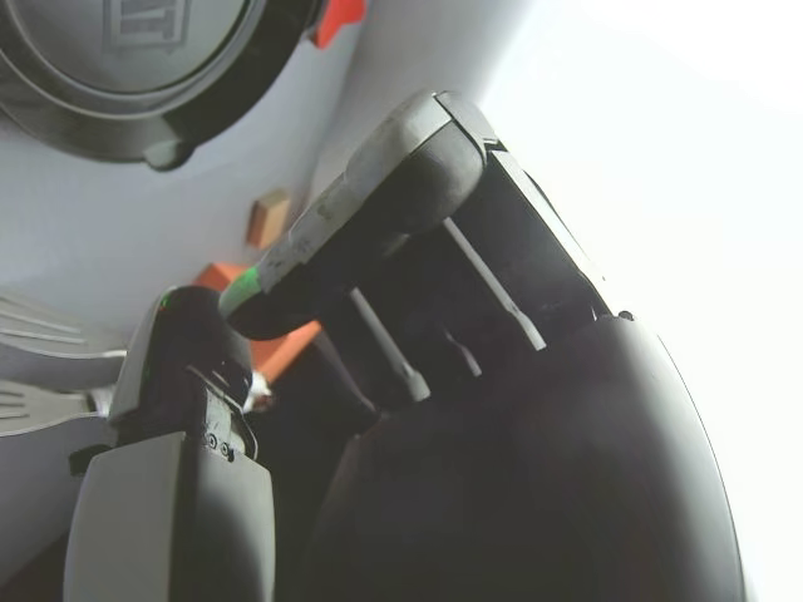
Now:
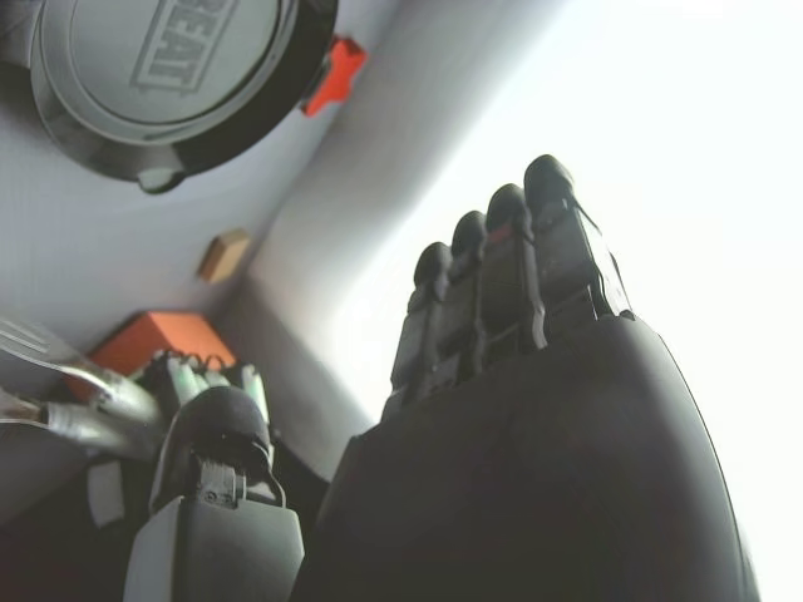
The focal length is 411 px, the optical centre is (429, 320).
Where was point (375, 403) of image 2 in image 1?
hidden
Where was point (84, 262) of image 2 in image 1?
[126, 248]
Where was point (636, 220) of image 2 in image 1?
[742, 118]
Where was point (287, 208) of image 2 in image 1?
[324, 158]
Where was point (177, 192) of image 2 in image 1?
[193, 163]
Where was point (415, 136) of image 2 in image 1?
[451, 48]
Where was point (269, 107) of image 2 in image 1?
[271, 46]
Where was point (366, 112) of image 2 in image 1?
[392, 29]
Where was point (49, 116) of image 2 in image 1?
[12, 105]
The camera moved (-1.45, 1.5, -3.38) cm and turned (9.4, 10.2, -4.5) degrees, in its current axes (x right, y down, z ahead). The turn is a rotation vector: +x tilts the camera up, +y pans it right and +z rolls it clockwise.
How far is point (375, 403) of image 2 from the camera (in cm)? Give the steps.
In image 1: hidden, so can't triangulate
Depth by eye ≈ 51.0 cm
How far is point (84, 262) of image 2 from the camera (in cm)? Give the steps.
In image 1: (126, 248)
Lens distortion: small
With the camera's turn undone = (126, 248) rotated by (-9.4, -10.2, 4.5) degrees = (9, 280)
Shift in x = 9 - 84 = -75 px
Pixels from centre = 9 - 429 = -420 px
Depth = (focal length * move right - pixels from centre * move ahead) / shift = (411 * (-1.45) - (-420) * (-3.38)) / (-75) = (-595.95 - 1419.6) / (-75) = -2015.55 / (-75) = 26.9 cm
